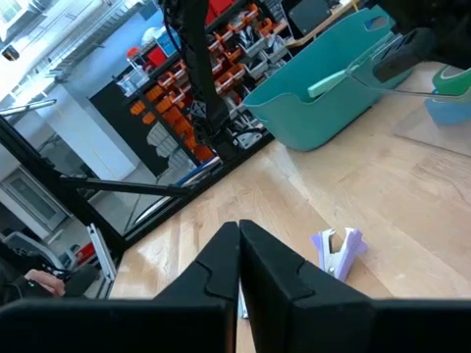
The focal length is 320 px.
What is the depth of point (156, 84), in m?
2.742
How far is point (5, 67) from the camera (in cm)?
406.2
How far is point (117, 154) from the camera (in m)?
5.088
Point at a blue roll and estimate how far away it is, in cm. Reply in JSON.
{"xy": [449, 113], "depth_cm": 37.4}
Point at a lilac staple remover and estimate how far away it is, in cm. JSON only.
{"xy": [336, 261], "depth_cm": 30.2}
